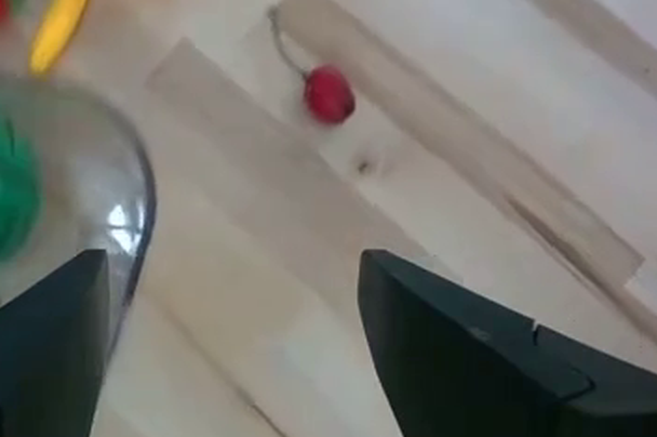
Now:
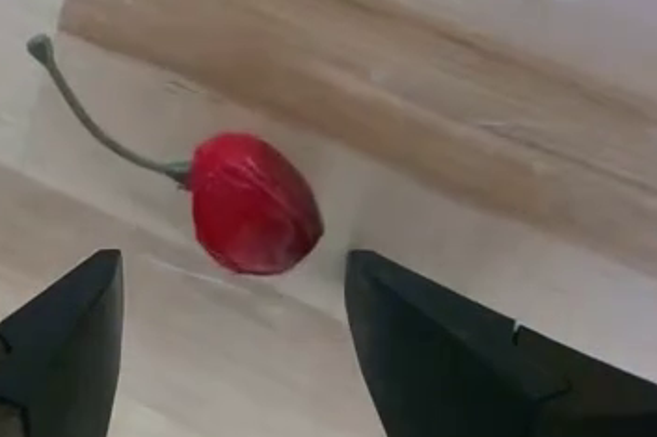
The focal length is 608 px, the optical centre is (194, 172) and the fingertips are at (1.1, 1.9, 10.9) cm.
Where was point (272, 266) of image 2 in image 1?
[338, 111]
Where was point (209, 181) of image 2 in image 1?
[319, 79]
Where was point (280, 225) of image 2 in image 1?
[343, 104]
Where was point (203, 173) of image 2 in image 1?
[317, 77]
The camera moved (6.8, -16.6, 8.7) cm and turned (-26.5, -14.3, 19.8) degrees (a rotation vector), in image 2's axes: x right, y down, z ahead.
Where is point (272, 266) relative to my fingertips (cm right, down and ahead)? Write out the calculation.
Match in image 1: (338, 111)
Lens distortion: small
Corrected for the turn = (338, 111) rotated by (26.5, 14.3, -19.8) degrees = (464, -330)
Shift in y = -330 - 266 = -596 px
Pixels from centre = -330 - 172 = -502 px
Depth = (focal length · move down - pixels from centre · move ahead) / shift = (608 · (-16.6) - (-502) · 8.7) / (-596) = (-10092.8 - (-4367.4)) / (-596) = -5725.4 / (-596) = 9.6 cm
Right of the camera = (x - centre x) · depth / focal length = (272 - 194) · 9.6 / 608 = 1.2 cm
Down from the camera = (y - centre y) · depth / focal length = (266 - 172) · 9.6 / 608 = 1.5 cm
Offset = (right, down, depth) - fingertips = (1.2, 1.5, 9.6) - (1.1, 1.9, 10.9) = (0.1, -0.4, -1.3) cm
Is that point where the fingertips would close? yes
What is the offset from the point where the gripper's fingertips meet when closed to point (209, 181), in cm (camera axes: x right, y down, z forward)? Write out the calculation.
Match in image 1: (319, 79)
Lens distortion: small
Corrected for the turn = (319, 79) rotated by (26.5, 14.3, -19.8) degrees = (428, -366)
Shift in y = -366 - 181 = -547 px
Pixels from centre = -366 - 172 = -538 px
Depth = (focal length · move down - pixels from centre · move ahead) / shift = (608 · (-16.6) - (-538) · 8.7) / (-547) = (-10092.8 - (-4680.6)) / (-547) = -5412.2 / (-547) = 9.9 cm
Right of the camera = (x - centre x) · depth / focal length = (209 - 194) · 9.9 / 608 = 0.2 cm
Down from the camera = (y - centre y) · depth / focal length = (181 - 172) · 9.9 / 608 = 0.1 cm
Offset = (right, down, depth) - fingertips = (0.2, 0.1, 9.9) - (1.1, 1.9, 10.9) = (-0.9, -1.8, -1.0) cm
Is that point where the fingertips would close? no
